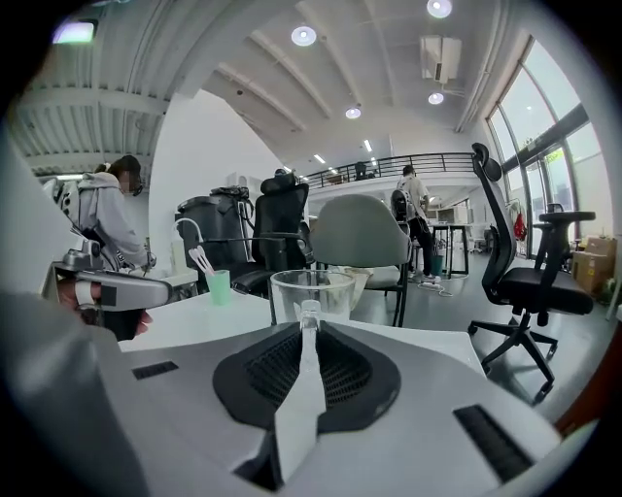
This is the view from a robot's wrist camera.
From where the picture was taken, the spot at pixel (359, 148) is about 4.9 meters away.
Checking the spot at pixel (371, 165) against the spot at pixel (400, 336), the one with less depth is the spot at pixel (400, 336).
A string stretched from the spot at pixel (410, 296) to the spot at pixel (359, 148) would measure 5.7 meters.
